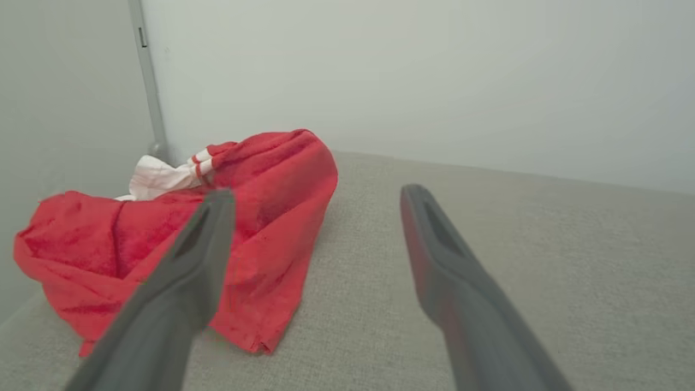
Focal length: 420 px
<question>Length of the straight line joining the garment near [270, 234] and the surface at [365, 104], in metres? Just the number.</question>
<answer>0.454</answer>
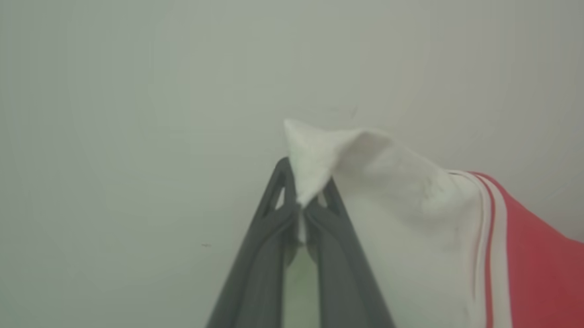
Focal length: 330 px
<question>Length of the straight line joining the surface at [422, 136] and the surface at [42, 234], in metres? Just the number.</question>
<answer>0.351</answer>
